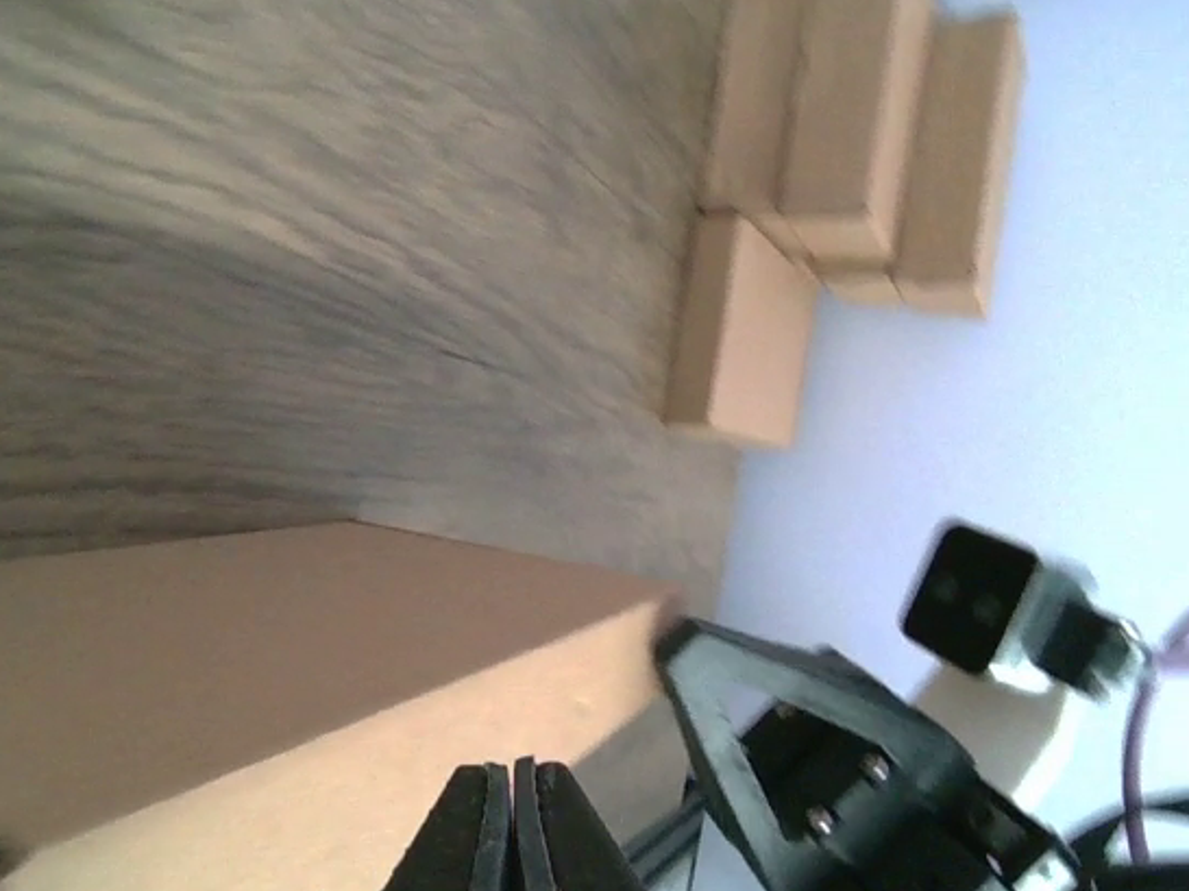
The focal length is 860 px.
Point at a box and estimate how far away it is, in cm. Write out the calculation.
Location: (748, 297)
Edges: (726, 439), (760, 233)
Apparent size = √((760 - 726)² + (439 - 233)²) = 209 px
True size ≈ 13.8 cm
Depth = focal length · true size / apparent size = 860 · 13.8 / 209 = 56.8 cm
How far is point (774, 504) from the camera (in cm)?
74.0
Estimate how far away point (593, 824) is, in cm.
7.4
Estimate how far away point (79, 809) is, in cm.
9.8
